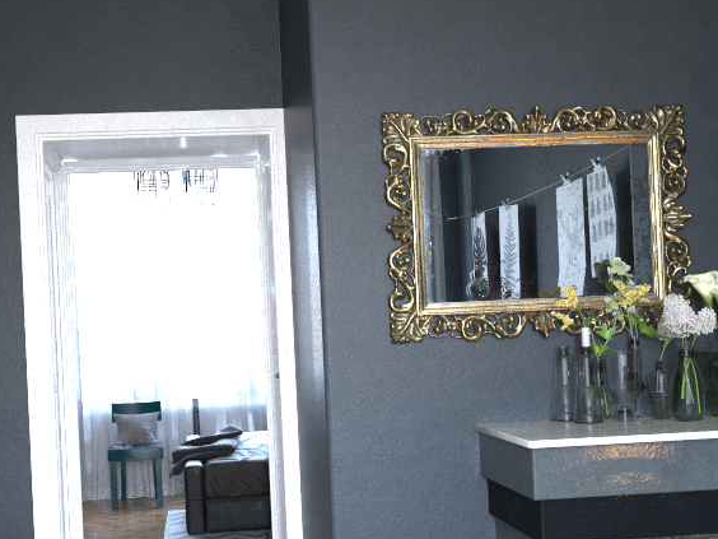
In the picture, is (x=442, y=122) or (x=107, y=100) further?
(x=107, y=100)

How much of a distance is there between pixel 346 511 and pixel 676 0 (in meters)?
2.08

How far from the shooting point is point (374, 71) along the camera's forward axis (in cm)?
385

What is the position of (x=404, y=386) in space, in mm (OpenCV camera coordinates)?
(151, 394, 3797)

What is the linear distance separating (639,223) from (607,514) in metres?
1.11

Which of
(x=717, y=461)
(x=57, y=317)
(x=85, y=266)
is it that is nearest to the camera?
(x=717, y=461)

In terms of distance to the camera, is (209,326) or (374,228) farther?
(209,326)

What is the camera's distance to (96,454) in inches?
359

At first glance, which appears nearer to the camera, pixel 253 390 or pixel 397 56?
pixel 397 56

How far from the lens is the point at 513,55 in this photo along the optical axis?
12.9 ft

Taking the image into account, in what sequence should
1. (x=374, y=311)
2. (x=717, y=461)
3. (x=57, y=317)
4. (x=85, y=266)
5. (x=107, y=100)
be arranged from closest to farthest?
1. (x=717, y=461)
2. (x=374, y=311)
3. (x=107, y=100)
4. (x=57, y=317)
5. (x=85, y=266)

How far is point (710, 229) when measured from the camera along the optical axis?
13.1 feet

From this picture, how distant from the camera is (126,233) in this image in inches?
366

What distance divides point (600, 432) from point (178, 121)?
7.74 ft

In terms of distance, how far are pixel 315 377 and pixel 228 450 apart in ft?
9.59

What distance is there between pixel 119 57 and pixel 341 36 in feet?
4.63

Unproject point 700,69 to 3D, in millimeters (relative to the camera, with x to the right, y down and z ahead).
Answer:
(1173, -685, 4014)

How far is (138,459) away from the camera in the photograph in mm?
8569

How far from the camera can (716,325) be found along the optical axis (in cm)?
375

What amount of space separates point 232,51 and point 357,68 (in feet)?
4.09

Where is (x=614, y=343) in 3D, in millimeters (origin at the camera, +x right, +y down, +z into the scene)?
(871, 255, 3912)

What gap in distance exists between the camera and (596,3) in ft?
13.0

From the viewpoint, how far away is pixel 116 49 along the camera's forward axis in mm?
4851
